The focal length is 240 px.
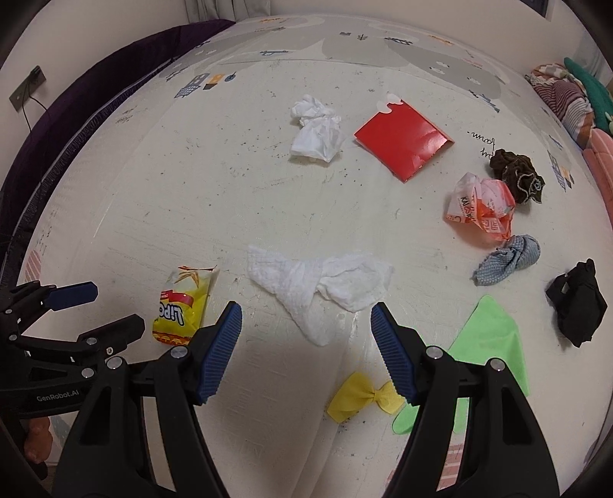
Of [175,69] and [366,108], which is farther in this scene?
[175,69]

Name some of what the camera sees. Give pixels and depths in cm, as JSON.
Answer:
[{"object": "crumpled white tissue", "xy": [322, 285], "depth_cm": 20.1}]

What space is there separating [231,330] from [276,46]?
69.2 cm

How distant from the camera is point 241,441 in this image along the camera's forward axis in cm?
15.5

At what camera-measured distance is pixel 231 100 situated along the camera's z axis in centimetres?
34.6

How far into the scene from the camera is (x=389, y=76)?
343 mm

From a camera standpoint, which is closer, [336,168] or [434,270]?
[434,270]

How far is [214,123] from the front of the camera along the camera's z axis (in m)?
0.322

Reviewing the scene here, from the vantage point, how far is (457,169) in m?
0.262

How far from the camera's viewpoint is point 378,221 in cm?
23.6

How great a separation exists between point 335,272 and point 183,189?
0.219 meters

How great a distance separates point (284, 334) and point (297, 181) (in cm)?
16.5

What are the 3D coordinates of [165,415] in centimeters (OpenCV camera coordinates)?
(-3.8, 4.6, 4.3)

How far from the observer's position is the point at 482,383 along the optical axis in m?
0.057

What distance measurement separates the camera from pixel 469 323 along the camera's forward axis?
18.7 centimetres

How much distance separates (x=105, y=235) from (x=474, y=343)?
19.05 inches

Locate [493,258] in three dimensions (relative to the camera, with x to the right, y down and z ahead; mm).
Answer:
(208, 14, 201)
